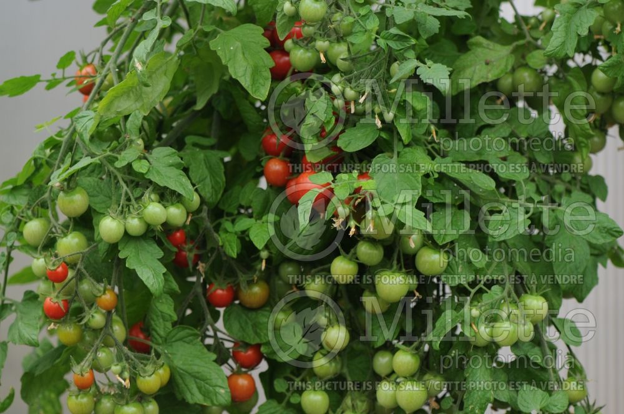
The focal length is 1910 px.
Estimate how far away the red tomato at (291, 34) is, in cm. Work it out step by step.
Edge pixels: (272, 34), (303, 34)
Physical size ~ 2.7 cm
Size in the image = 303 - 272 = 31 px
Distance from the camera = focal length * physical size / size in the image = 1910 * 2.7 / 31 = 166.4 cm
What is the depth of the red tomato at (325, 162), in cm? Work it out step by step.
Edge pixels: (301, 158), (341, 159)
Physical size ~ 3.5 cm
Size in the image = sqrt((341 - 301)**2 + (159 - 158)**2) = 40 px
Distance from the camera = focal length * physical size / size in the image = 1910 * 3.5 / 40 = 167.1 cm
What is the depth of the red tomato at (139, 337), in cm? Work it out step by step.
Edge pixels: (140, 321), (140, 353)
Physical size ~ 2.8 cm
Size in the image = 353 - 321 = 32 px
Distance from the camera = focal length * physical size / size in the image = 1910 * 2.8 / 32 = 167.1 cm
